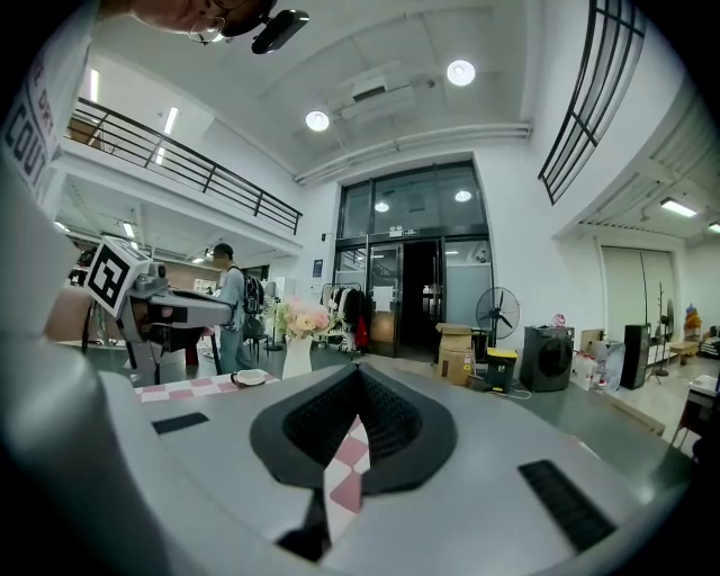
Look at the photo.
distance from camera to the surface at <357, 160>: 3.84 metres
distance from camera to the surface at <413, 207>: 3.64 metres
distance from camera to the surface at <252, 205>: 3.39 metres
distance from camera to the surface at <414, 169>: 3.73 metres
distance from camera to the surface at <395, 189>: 3.93 metres
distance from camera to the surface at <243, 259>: 4.71 metres
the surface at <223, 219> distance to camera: 2.69 metres
